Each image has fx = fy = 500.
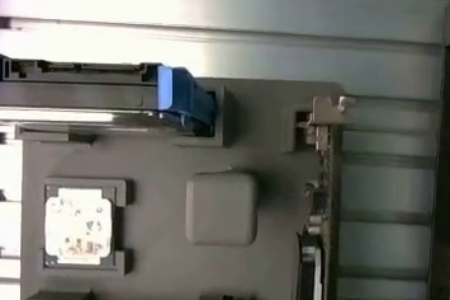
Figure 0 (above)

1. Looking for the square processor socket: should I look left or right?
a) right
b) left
b
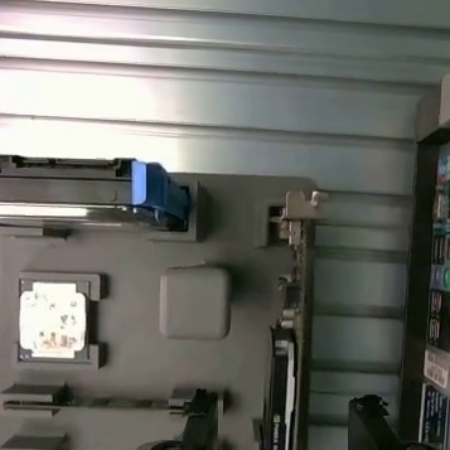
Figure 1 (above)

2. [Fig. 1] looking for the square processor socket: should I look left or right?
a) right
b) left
b
